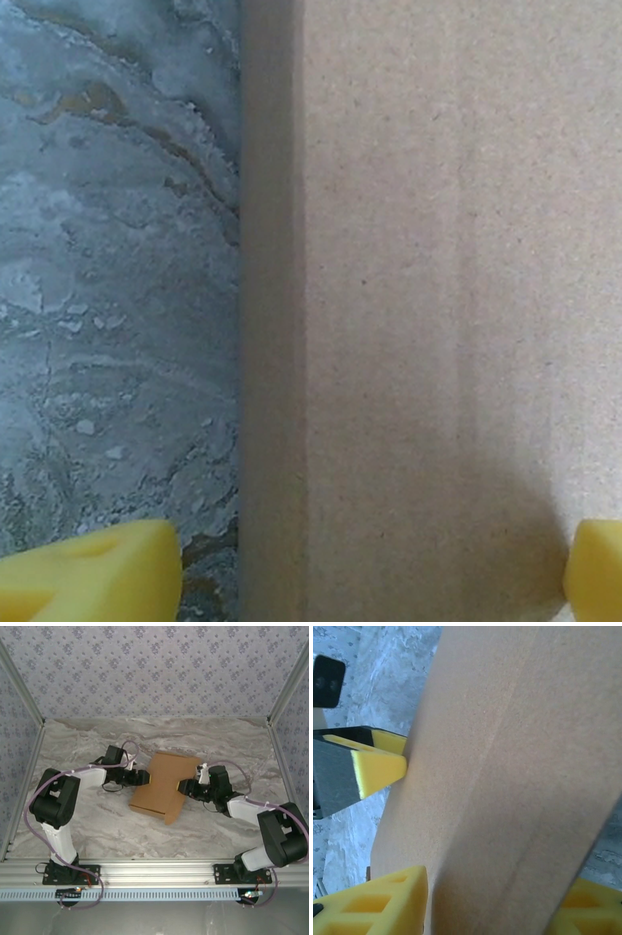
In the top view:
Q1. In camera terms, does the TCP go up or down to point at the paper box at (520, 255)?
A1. Up in the wrist-cam view.

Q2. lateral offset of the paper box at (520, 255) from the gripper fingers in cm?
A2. About 2 cm right, I think.

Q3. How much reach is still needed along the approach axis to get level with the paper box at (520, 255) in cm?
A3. 2 cm more.

